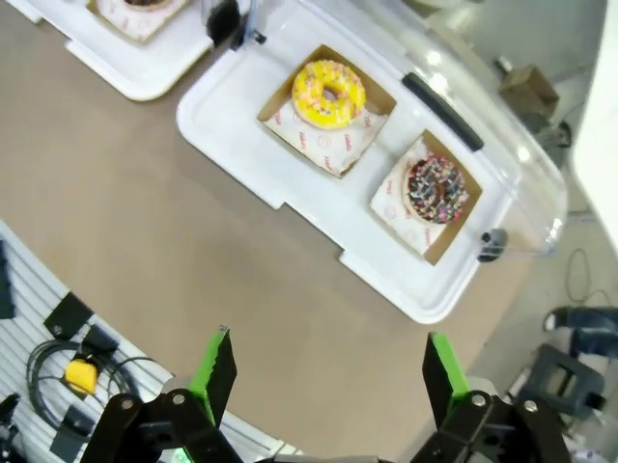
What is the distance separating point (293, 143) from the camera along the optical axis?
0.433 m

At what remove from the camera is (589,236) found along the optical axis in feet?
6.159

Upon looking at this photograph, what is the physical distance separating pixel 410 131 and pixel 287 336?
331mm

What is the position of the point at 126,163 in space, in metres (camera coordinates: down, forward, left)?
(-0.098, 0.400, 0.235)

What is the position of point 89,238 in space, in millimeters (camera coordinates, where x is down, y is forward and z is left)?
(-1, 392, 285)

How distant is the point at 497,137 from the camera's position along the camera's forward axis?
0.288 m

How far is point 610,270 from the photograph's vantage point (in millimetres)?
1978

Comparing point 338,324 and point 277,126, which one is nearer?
point 277,126

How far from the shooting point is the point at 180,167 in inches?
16.35

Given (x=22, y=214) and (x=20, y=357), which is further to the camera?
(x=20, y=357)

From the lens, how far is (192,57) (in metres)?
0.388

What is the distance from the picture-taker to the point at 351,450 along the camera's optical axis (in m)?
0.476

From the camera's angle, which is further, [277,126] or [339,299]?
[339,299]

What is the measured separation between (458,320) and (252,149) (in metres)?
0.396

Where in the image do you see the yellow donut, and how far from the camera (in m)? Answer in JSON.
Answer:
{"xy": [330, 95], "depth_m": 0.434}

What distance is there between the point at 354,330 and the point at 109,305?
1.092 feet

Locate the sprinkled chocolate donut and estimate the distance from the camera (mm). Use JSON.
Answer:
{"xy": [434, 188], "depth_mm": 445}

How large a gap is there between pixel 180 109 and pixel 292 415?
0.434 m

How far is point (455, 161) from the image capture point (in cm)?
45.6
